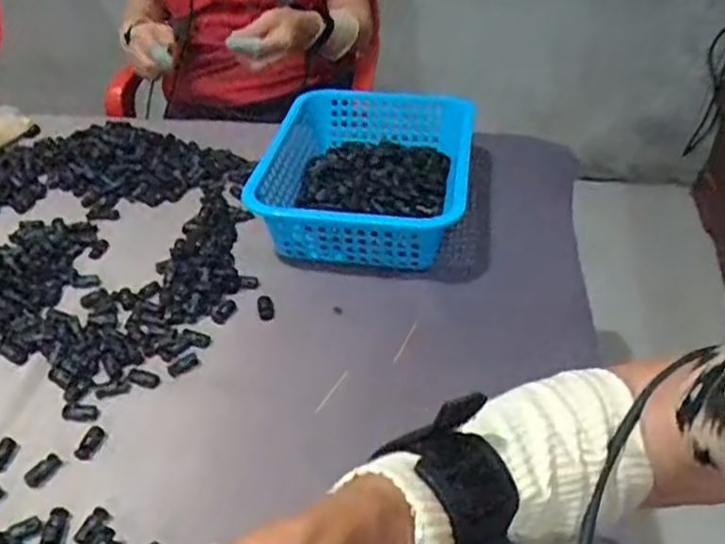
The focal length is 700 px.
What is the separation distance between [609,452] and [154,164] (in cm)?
72.0

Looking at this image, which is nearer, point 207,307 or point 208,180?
point 207,307

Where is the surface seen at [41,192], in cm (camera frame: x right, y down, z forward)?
(-40.1, -9.9, 85.9)

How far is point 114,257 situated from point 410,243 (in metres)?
0.313

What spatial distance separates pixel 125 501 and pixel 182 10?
91.7 cm

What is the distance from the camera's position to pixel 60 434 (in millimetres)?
550

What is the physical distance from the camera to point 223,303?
2.231ft

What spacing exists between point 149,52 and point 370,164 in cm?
40.0

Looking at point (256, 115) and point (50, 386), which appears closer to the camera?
point (50, 386)

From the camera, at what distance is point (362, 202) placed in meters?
0.783

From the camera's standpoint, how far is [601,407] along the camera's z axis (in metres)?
0.319

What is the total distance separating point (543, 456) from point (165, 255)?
534 millimetres

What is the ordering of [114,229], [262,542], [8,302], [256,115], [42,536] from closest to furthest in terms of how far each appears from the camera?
1. [262,542]
2. [42,536]
3. [8,302]
4. [114,229]
5. [256,115]

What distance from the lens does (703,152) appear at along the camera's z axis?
1868mm

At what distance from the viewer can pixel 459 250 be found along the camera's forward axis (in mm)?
753

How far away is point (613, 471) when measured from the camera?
1.036 ft

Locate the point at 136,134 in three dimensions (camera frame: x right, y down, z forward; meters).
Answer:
(-0.308, -0.188, 0.945)

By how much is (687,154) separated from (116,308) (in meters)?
1.695

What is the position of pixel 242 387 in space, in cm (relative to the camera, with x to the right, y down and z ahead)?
(-10.7, 10.2, 61.9)

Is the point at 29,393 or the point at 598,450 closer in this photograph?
the point at 598,450

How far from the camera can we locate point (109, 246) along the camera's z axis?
74.9cm

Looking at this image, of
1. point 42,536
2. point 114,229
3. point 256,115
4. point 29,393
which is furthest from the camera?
point 256,115

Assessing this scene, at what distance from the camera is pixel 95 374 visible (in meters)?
0.603
